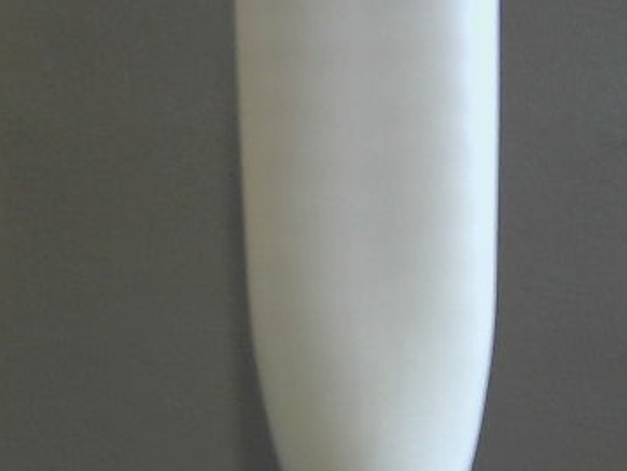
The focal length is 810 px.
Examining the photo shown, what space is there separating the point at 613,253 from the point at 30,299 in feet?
0.63

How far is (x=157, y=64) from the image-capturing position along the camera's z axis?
258 mm

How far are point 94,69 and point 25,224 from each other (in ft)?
0.19

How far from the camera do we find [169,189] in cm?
26.4

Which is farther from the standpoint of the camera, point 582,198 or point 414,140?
point 582,198

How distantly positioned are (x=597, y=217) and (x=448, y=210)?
0.533ft

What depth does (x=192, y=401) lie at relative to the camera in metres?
0.28

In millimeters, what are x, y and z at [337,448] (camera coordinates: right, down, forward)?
(3, 30, 114)

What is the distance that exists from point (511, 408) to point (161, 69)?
6.23 inches

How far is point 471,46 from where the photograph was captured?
0.11 metres

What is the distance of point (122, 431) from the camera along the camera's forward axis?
0.28 m

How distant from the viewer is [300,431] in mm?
117

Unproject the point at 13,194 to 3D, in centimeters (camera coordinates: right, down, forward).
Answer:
(-9.9, -1.3, 26.7)

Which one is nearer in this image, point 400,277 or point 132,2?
point 400,277

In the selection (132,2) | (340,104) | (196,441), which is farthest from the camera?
(196,441)

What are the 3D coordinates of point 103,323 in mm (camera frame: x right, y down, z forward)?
(-71, 30, 273)

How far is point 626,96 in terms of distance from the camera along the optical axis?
25.1cm

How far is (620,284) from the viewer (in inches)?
10.28

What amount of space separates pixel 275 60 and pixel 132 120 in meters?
0.16

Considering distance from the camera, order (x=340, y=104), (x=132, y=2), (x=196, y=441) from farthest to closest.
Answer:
(x=196, y=441), (x=132, y=2), (x=340, y=104)

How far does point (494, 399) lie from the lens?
0.886 ft

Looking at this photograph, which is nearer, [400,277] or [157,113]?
[400,277]
